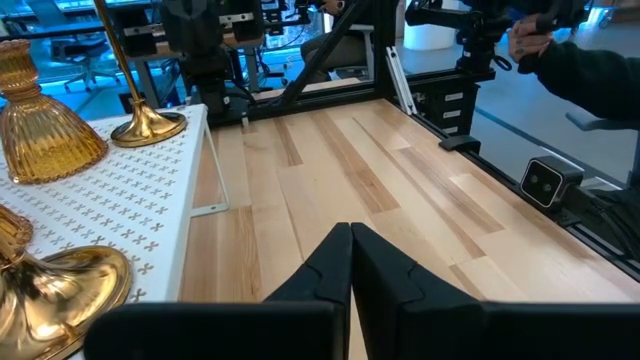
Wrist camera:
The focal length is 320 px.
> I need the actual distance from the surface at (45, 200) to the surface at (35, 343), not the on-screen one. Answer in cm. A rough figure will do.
15 cm
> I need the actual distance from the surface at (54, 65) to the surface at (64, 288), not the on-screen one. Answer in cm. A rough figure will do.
586 cm
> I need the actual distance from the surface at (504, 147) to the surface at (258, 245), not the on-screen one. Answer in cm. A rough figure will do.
253 cm
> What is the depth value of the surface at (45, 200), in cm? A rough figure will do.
23 cm
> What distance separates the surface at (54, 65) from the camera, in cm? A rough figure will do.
444 cm
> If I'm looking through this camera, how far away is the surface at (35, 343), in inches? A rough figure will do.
5 in
